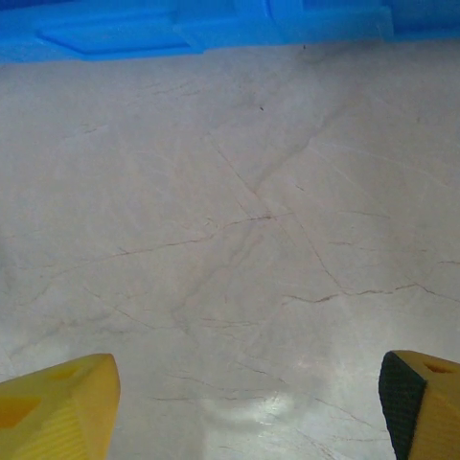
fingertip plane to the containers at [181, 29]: 0.106 m
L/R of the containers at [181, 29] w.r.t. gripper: Left
